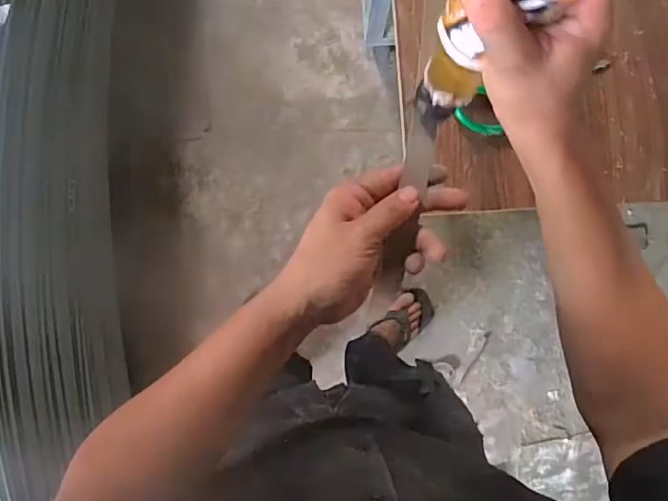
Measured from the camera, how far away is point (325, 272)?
366 mm

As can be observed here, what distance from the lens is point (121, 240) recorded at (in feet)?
4.57

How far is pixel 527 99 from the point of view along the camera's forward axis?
266 mm

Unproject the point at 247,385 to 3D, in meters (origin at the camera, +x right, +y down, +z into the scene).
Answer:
(-0.060, 0.093, 0.363)

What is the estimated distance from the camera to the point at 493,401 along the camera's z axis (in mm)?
1421

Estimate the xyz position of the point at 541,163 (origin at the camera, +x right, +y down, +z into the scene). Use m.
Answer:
(0.119, -0.050, 0.292)

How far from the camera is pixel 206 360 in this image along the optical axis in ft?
1.18

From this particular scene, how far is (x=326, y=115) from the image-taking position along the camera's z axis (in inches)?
54.03

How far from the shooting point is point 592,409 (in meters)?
0.33

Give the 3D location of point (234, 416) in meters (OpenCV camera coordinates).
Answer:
(-0.069, 0.114, 0.357)

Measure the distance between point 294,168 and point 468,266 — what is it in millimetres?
526

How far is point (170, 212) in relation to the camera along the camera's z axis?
4.564ft

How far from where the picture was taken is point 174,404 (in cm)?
34.4
